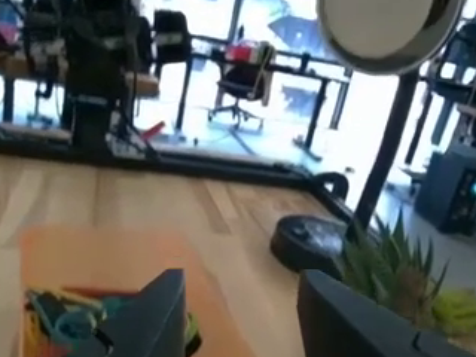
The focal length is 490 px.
the potted plant near column 386, row 265 L/R of the gripper:
Right.
the potted plant near column 386, row 265 forward separation from the jaw tips along the tool axis:
222 millimetres.
